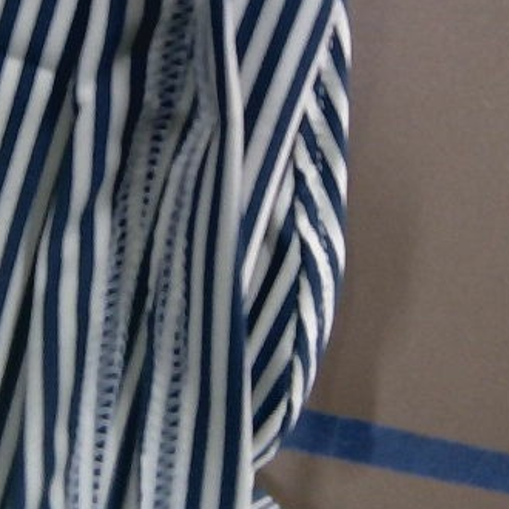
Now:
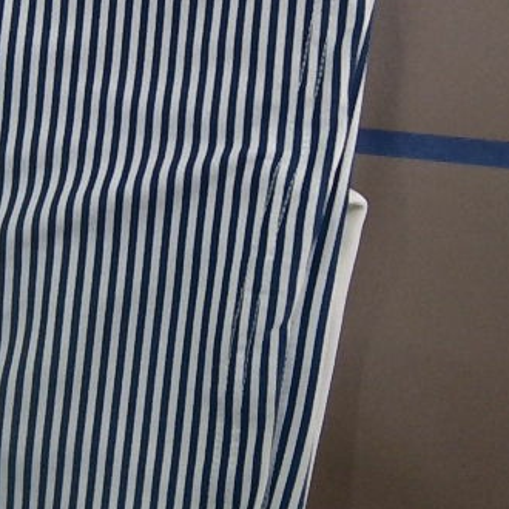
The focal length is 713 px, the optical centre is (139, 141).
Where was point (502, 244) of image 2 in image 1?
out of view
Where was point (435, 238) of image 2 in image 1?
out of view
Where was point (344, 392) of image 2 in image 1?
out of view
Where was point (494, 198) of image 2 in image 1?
out of view
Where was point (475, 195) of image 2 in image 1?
out of view
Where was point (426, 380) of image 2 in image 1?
out of view
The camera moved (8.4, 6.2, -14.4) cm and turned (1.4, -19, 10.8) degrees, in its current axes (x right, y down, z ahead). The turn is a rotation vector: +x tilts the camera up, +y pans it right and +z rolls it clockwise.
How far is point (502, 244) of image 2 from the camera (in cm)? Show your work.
Same point in image 1: out of view, so can't triangulate
Depth by eye ≈ 26.6 cm
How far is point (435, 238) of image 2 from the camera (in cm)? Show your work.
Same point in image 1: out of view, so can't triangulate
Depth by eye ≈ 26.8 cm
